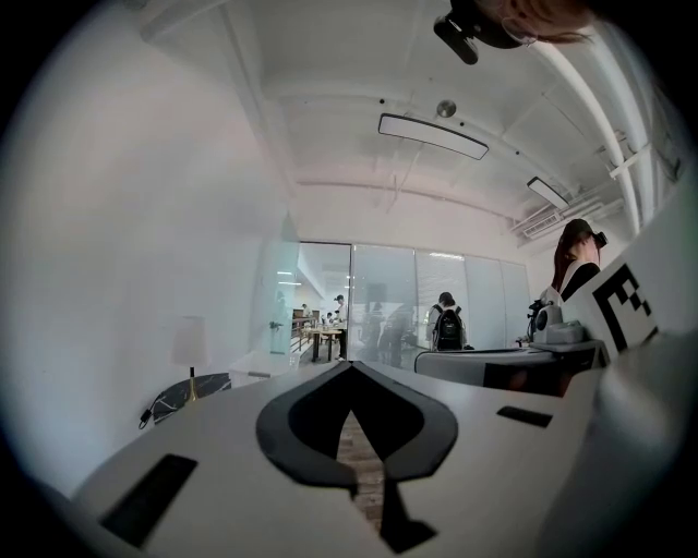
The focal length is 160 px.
Is the surface at x=209, y=301 or is the surface at x=267, y=307 the farther one from the camera?
a. the surface at x=209, y=301
b. the surface at x=267, y=307
b.
How much depth separates the surface at x=231, y=227 from the surface at x=356, y=154?
a. 3.7 ft
b. 23.2 ft
c. 12.6 ft
d. 6.9 ft
a.
At what distance from the camera does the surface at x=311, y=182 appear?
a. 1.0 ft
b. 4.3 ft
c. 2.0 ft
d. 9.1 ft
d.
